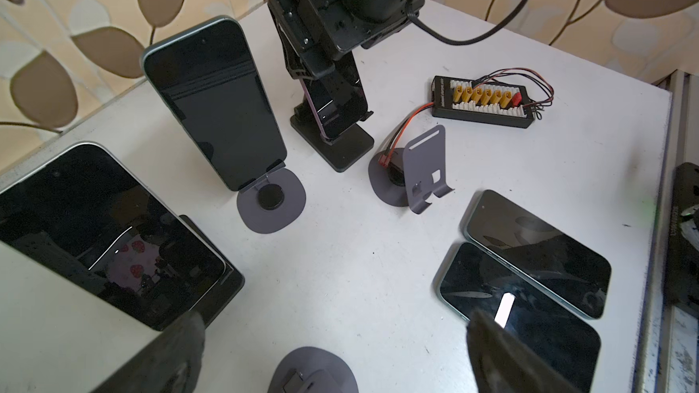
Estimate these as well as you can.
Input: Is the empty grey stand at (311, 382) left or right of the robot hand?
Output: left
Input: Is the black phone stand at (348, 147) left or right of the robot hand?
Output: right
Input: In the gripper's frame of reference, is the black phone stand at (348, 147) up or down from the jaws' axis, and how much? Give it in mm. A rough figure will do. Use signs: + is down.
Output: 46
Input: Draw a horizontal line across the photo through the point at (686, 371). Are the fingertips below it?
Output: no
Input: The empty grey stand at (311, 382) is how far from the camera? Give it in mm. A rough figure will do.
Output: 157
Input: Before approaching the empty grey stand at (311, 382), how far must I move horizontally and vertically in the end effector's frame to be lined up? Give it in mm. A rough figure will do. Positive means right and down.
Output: [-14, 86]
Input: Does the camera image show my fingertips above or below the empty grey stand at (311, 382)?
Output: above
